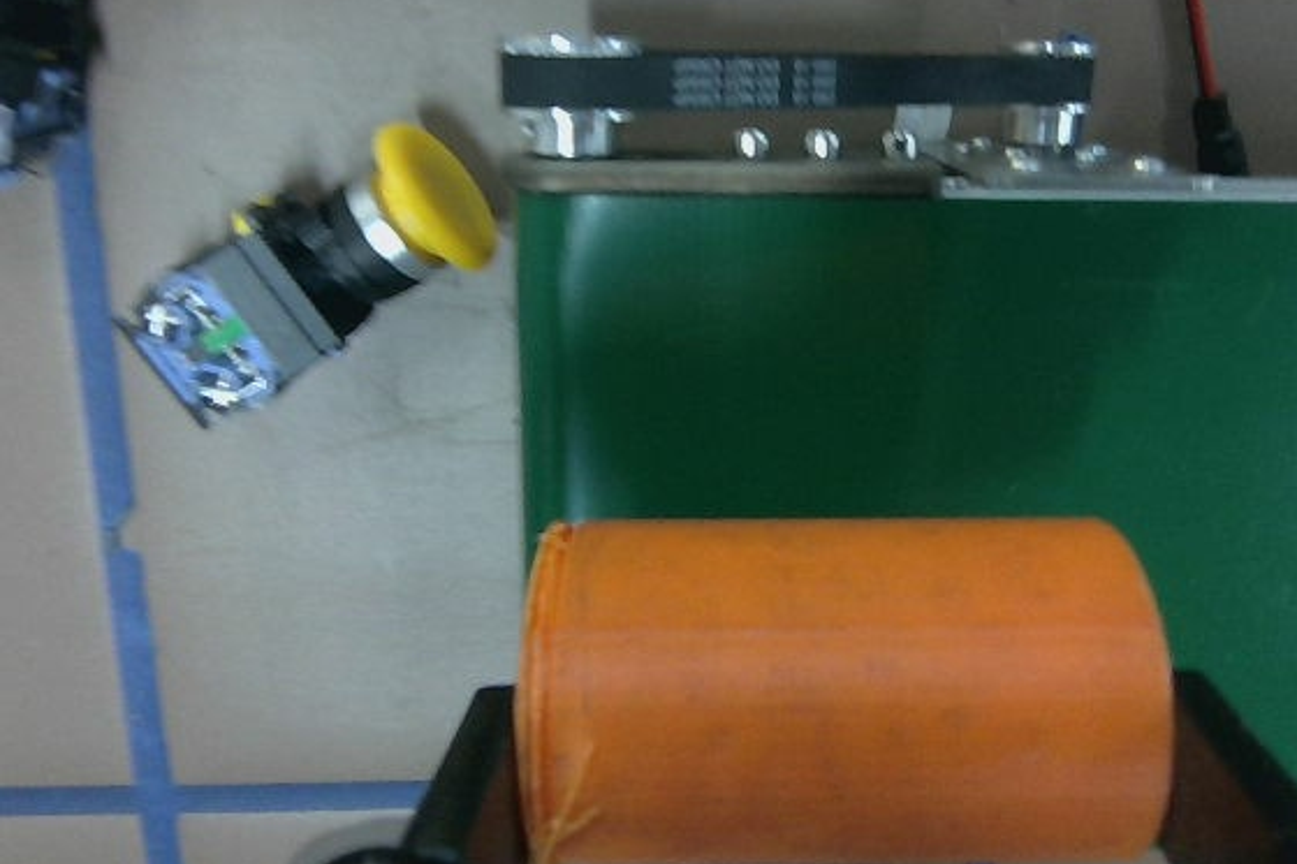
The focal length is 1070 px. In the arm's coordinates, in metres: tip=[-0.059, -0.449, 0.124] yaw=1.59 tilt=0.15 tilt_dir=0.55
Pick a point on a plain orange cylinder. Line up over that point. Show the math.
Plain orange cylinder: pixel (749, 691)
Spot straight below the gripper: (830, 709)
Gap right in the picture ≈ -0.014 m
Gap up in the picture ≈ 0.023 m
Picture right, in the arm's axes = (cos(yaw), sin(yaw)) = (cos(1.59), sin(1.59)) = (-0.019, 1.000)
Picture up, in the arm's axes = (-sin(yaw), cos(yaw)) = (-1.000, -0.019)
Move = gap right × picture right + gap up × picture up = -0.014 × (-0.019, 1.000) + 0.023 × (-1.000, -0.019) = (-0.023, -0.014) m
Target = tip + move = (-0.059, -0.449) + (-0.023, -0.014) = (-0.082, -0.463) m
Length of the move = √((-0.023)² + (-0.014)²) = 0.027 m
Already lined up (within 0.02 m)? 0.027 ≥ 0.02, so no
